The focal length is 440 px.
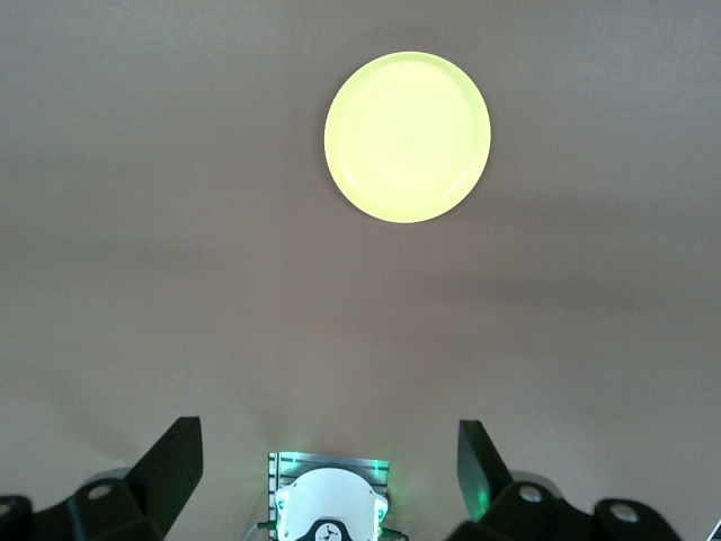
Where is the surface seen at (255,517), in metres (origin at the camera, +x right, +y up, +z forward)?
(-0.190, -0.432, 0.761)

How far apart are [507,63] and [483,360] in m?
0.380

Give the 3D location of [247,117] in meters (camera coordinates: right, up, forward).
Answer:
(-0.132, 0.176, 0.494)

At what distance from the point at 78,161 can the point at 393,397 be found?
0.517 meters

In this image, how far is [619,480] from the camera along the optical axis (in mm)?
701

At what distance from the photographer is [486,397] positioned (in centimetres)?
64.2

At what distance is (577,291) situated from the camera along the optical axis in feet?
1.868

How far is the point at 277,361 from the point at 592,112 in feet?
1.664

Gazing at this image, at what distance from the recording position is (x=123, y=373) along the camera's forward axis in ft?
2.109

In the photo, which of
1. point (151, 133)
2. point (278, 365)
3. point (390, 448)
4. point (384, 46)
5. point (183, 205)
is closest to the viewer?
point (384, 46)

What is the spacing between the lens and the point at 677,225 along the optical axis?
53.1 centimetres

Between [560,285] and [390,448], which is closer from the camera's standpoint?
[560,285]

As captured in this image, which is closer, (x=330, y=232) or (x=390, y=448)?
(x=330, y=232)

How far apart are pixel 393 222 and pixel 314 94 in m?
0.174

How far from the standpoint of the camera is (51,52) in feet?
1.548

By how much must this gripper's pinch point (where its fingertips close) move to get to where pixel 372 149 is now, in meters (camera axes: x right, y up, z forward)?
(0.021, 0.202, 0.339)

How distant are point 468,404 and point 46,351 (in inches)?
24.52

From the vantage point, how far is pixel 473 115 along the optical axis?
483mm

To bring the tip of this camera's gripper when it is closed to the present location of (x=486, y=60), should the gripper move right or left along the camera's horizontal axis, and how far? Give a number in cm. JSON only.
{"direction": "right", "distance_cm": 14.2}

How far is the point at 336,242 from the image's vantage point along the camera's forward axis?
1.811 ft

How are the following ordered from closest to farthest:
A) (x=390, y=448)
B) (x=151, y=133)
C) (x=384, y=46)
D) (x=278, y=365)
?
(x=384, y=46) → (x=151, y=133) → (x=278, y=365) → (x=390, y=448)

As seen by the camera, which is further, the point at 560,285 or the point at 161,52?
the point at 560,285

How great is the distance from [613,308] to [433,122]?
1.136 feet

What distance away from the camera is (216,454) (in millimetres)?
703

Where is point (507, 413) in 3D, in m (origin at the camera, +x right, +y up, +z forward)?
(0.217, -0.212, 0.653)

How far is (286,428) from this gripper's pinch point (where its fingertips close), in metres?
0.555

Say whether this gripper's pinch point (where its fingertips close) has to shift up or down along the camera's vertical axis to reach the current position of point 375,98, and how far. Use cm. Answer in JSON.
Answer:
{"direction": "up", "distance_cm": 25.1}
